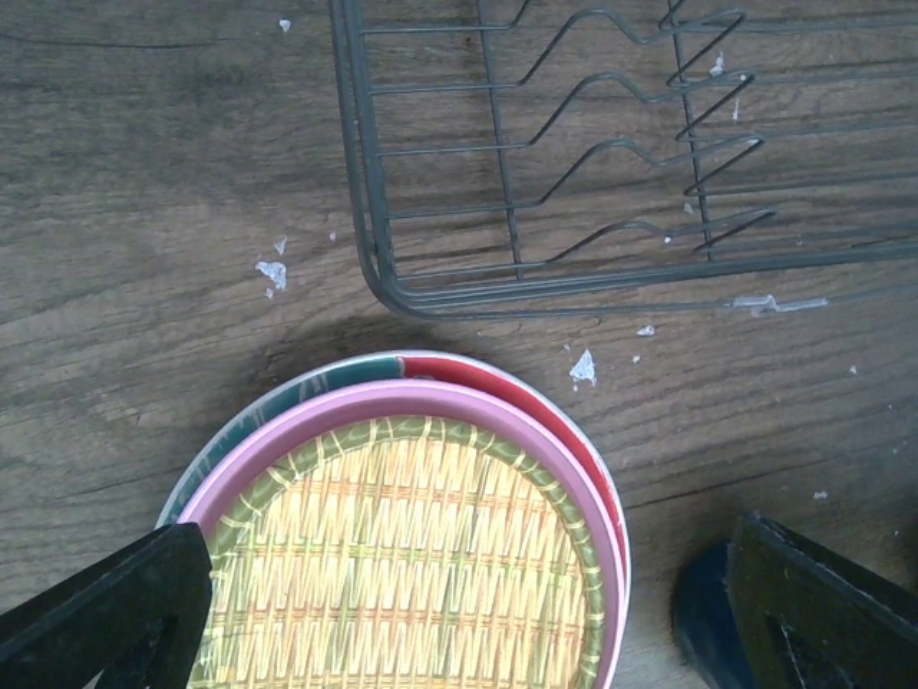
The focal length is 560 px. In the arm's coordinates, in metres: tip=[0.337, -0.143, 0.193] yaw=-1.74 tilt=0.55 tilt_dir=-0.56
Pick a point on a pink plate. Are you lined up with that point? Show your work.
Pink plate: at (383, 398)
Going straight down, the gripper lands at: (390, 455)
Offset right in the image ≈ -0.003 m
Offset up in the image ≈ 0.024 m
Image right, in the arm's axes = (cos(yaw), sin(yaw)) = (cos(-1.74), sin(-1.74)) = (-0.168, -0.986)
Image up, in the arm's axes = (-sin(yaw), cos(yaw)) = (0.986, -0.168)
Move = offset right * image right + offset up * image up = -0.003 * (-0.168, -0.986) + 0.024 * (0.986, -0.168) = (0.024, -0.001) m
Goal = tip + move = (0.337, -0.143) + (0.024, -0.001) = (0.361, -0.144) m
Distance to move = sqrt(0.024^2 + (-0.001)^2) = 0.024 m
Lined up (within 0.02 m)? 0.024 >= 0.02, so no
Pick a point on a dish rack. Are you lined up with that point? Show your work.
Dish rack: at (555, 157)
Going straight down, the gripper lands at: (390, 455)
Offset right in the image ≈ 0.091 m
Offset up in the image ≈ 0.150 m
Image right, in the arm's axes = (cos(yaw), sin(yaw)) = (cos(-1.74), sin(-1.74)) = (-0.168, -0.986)
Image up, in the arm's axes = (-sin(yaw), cos(yaw)) = (0.986, -0.168)
Move = offset right * image right + offset up * image up = 0.091 * (-0.168, -0.986) + 0.150 * (0.986, -0.168) = (0.133, -0.115) m
Goal = tip + move = (0.337, -0.143) + (0.133, -0.115) = (0.470, -0.258) m
Distance to move = sqrt(0.133^2 + (-0.115)^2) = 0.176 m
Lined up (within 0.02 m)? 0.176 >= 0.02, so no
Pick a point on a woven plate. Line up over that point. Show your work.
Woven plate: at (406, 551)
Going straight down, the gripper lands at: (390, 455)
Offset right in the image ≈ 0.008 m
Offset up in the image ≈ -0.043 m
Image right, in the arm's axes = (cos(yaw), sin(yaw)) = (cos(-1.74), sin(-1.74)) = (-0.168, -0.986)
Image up, in the arm's axes = (-sin(yaw), cos(yaw)) = (0.986, -0.168)
Move = offset right * image right + offset up * image up = 0.008 * (-0.168, -0.986) + (-0.043) * (0.986, -0.168) = (-0.044, -0.001) m
Goal = tip + move = (0.337, -0.143) + (-0.044, -0.001) = (0.293, -0.144) m
Distance to move = sqrt((-0.044)^2 + (-0.001)^2) = 0.044 m
Lined up before the move (within 0.02 m)? 0.044 >= 0.02, so no
